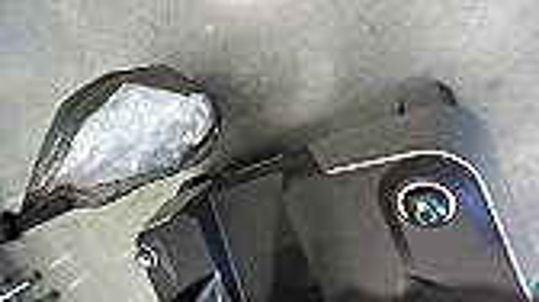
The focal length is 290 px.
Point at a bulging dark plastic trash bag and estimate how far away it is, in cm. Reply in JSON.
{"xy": [133, 133], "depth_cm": 46.0}
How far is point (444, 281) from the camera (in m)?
0.315
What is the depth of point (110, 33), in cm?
80.8
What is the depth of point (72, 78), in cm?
96.0
